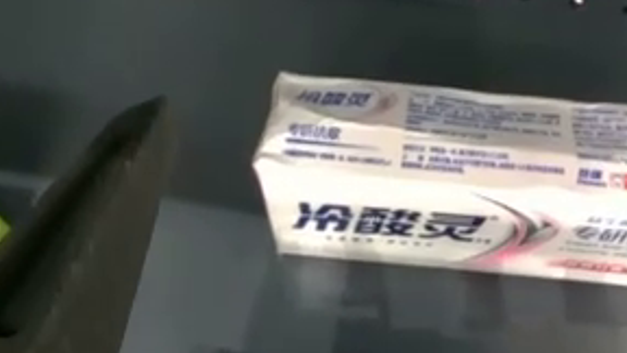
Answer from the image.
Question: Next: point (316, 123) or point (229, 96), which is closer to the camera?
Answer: point (316, 123)

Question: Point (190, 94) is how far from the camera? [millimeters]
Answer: Estimated at 312 millimeters.

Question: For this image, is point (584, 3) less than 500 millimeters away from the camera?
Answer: Yep.

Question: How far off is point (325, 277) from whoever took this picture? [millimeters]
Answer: Around 266 millimeters.

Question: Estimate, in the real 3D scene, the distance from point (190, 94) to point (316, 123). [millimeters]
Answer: 103 millimeters or so.

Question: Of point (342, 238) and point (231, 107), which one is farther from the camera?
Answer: I'd go with point (231, 107).

